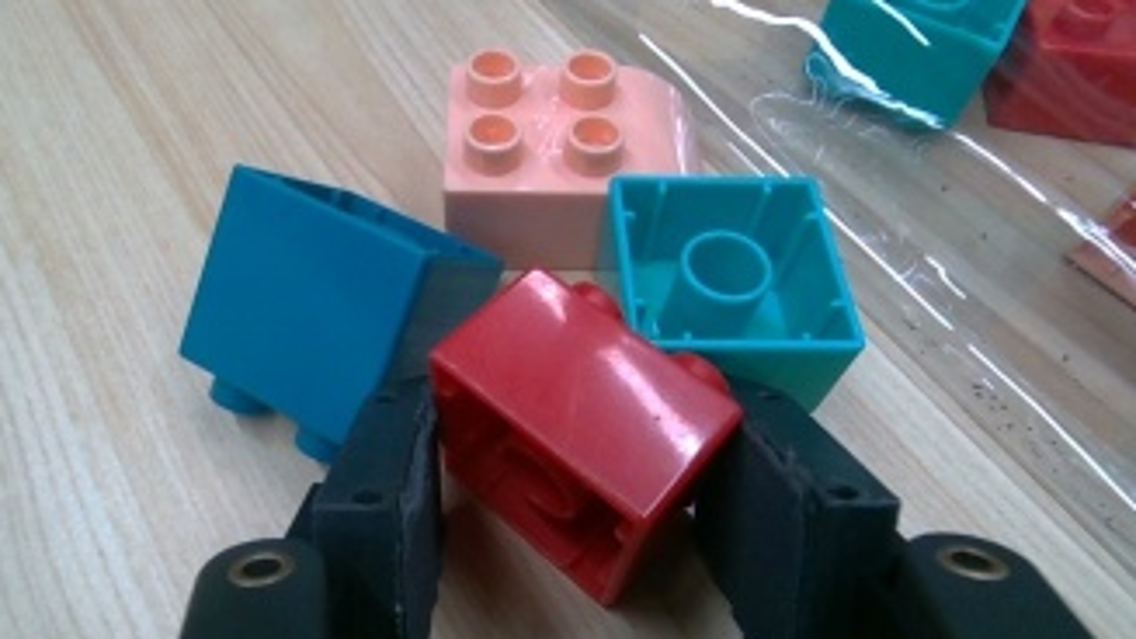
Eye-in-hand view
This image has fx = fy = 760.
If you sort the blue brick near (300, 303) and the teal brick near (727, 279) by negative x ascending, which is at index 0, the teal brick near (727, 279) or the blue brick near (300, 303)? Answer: the teal brick
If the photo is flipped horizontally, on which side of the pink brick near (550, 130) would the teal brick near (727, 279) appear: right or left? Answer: left
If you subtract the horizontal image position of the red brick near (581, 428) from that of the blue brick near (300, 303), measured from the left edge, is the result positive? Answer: no
